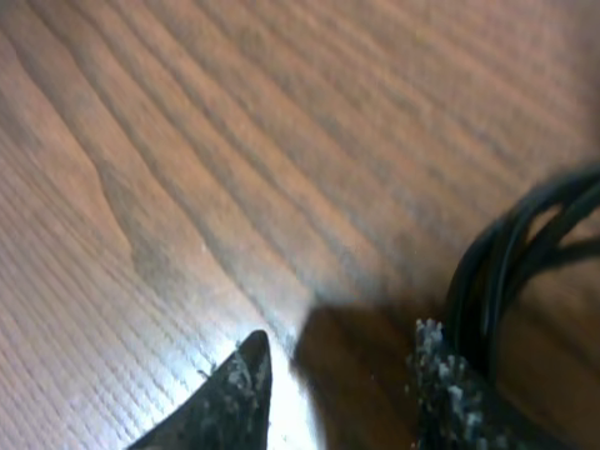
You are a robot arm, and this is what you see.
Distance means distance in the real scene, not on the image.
Straight-line distance, pixel <496, 403> to pixel <148, 111>: 12.7 centimetres.
From the camera's viewpoint, the closer of pixel <111, 238> and pixel <511, 366> is pixel <511, 366>.
Along the camera's viewing axis, pixel <141, 344> is 12.2 centimetres out.
In the depth comparison of pixel <148, 111> and pixel <449, 328>, the closer one is pixel <449, 328>.
Taking depth into account, pixel <449, 328> and pixel <141, 344> are 8.7 centimetres apart.
